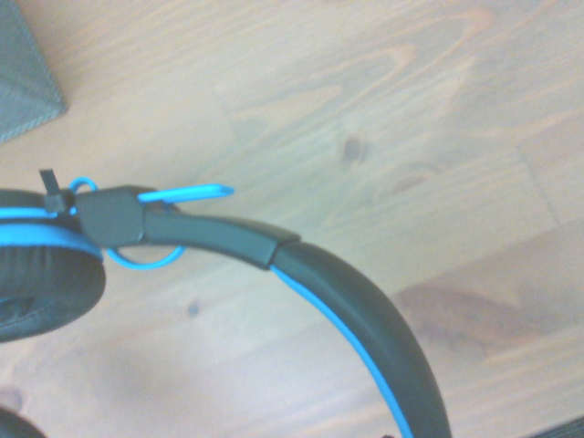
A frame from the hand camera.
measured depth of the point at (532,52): 0.262 metres
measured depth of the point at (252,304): 0.268 metres
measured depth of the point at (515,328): 0.257 metres
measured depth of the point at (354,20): 0.270 metres
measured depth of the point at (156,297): 0.273 metres
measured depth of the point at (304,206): 0.268 metres
